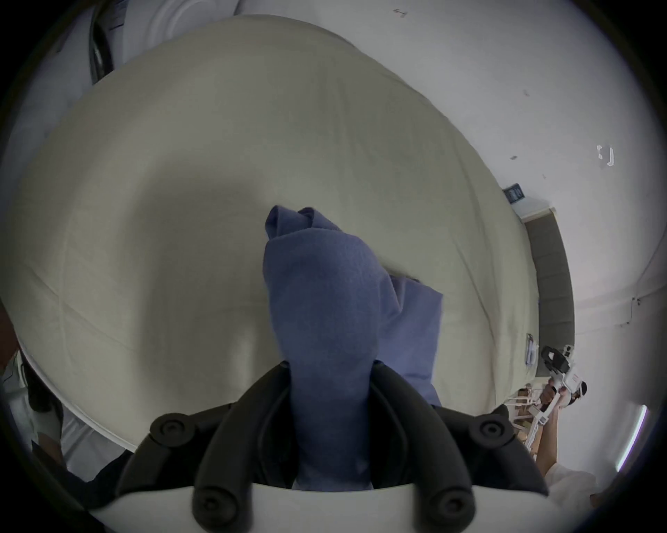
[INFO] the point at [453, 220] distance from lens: 13.1 inches
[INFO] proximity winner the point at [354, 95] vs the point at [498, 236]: the point at [354, 95]
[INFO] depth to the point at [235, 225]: 6.2 inches
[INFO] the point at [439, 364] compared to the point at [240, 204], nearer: the point at [240, 204]
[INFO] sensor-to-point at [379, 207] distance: 9.4 inches
